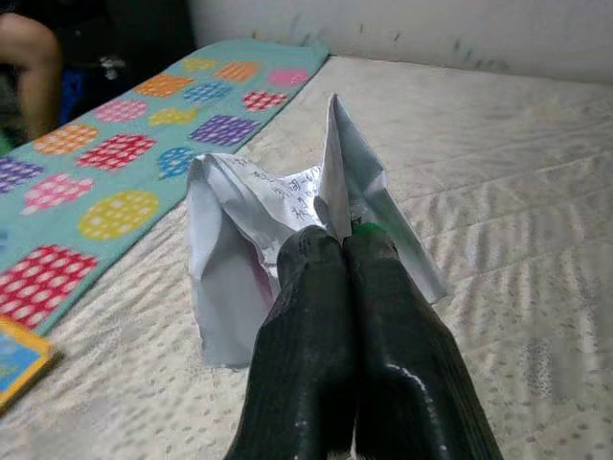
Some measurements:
Q: Depth to the crumpled white paper scrap at (250, 241), please.
A: approx. 0.134 metres
Q: Guess how far point (152, 111) is from the lens.
A: approx. 0.995 metres
Q: I'd like the distance from the camera to point (120, 214).
A: approx. 0.692 metres
Q: From where the camera is, is point (107, 365) the more distant one compared to point (554, 40)? Reply YES or NO.
A: NO
Q: Depth of point (355, 283) from the viewer?
A: approx. 0.074 metres
Q: Compute the depth of point (43, 163) in camera coordinates.
A: approx. 0.834 metres
Q: How far is point (533, 177) from where the picture was taken?
A: approx. 0.738 metres
